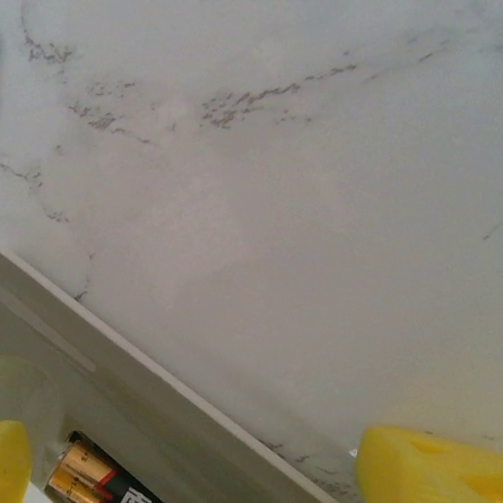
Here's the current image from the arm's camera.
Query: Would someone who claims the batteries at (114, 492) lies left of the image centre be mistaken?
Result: no
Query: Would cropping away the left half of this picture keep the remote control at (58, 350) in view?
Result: no
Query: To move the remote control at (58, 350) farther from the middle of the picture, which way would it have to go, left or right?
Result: left
